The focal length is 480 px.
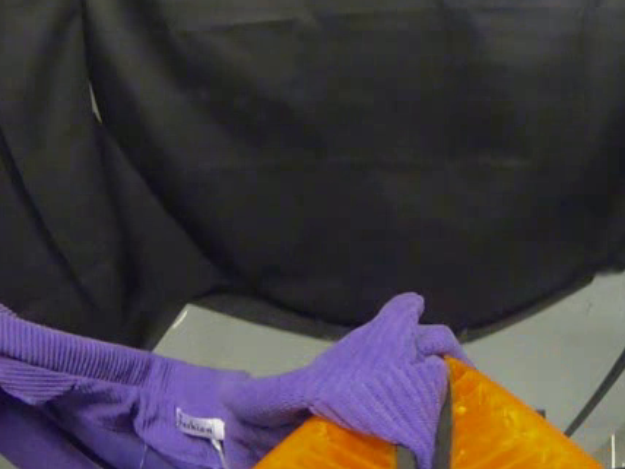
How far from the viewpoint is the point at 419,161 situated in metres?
1.052

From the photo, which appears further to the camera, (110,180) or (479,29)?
(110,180)

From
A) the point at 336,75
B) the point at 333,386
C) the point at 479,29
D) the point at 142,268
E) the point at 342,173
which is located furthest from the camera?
the point at 142,268

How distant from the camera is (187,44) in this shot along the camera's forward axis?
3.359ft

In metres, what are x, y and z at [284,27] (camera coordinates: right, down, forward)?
(-0.083, -0.516, 0.955)

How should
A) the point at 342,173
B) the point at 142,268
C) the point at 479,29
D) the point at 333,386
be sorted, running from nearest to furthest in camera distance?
the point at 333,386 < the point at 479,29 < the point at 342,173 < the point at 142,268

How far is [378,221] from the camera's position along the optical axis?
1.158 m

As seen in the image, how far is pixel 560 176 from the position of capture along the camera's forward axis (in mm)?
1028

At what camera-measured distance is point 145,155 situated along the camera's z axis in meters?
1.219

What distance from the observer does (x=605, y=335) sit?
3.660ft

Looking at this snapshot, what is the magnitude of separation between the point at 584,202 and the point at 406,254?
19.71 inches

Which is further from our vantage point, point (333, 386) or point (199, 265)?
point (199, 265)

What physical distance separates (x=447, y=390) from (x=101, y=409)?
0.181 metres

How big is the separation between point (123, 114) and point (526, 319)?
50.36 inches

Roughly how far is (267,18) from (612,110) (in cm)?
85.8

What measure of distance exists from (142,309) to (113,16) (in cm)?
87.0

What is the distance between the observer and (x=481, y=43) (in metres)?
0.871

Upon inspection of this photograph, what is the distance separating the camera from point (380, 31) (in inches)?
35.89

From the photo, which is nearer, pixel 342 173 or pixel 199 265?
pixel 342 173

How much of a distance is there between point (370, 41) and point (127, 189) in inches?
30.69

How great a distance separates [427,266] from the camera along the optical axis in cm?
120.4

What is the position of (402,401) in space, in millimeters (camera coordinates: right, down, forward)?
(21, 50, 115)

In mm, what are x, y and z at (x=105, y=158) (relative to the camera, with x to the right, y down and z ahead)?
(-566, -200, 1169)
